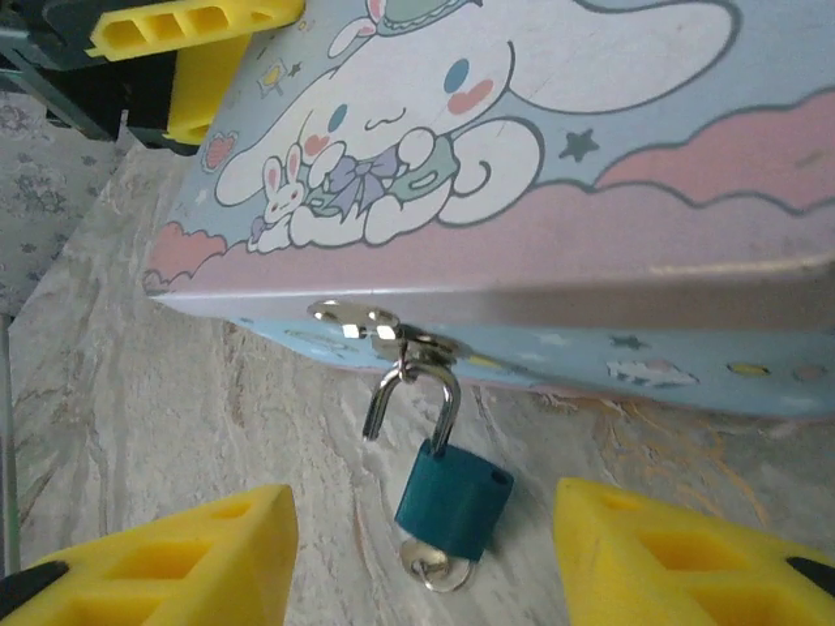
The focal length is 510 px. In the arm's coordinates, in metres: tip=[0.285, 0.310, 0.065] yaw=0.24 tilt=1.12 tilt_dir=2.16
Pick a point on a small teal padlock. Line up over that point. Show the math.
Small teal padlock: pixel (457, 494)
Going straight down, the gripper lands at: (538, 539)
Gap right in the picture ≈ -0.008 m
Gap up in the picture ≈ 0.008 m
Picture right, in the arm's axes = (cos(yaw), sin(yaw)) = (cos(0.24), sin(0.24)) = (0.971, 0.238)
Picture up, in the arm's axes = (-sin(yaw), cos(yaw)) = (-0.238, 0.971)
Move = gap right · picture right + gap up · picture up = -0.008 · (0.971, 0.238) + 0.008 · (-0.238, 0.971) = (-0.010, 0.006) m
New position = tip + move = (0.285, 0.310) + (-0.010, 0.006) = (0.275, 0.316) m
Distance to move = √((-0.010)² + 0.006²) = 0.012 m
Lined up before the move (within 0.02 m)? 0.012 < 0.02, so yes
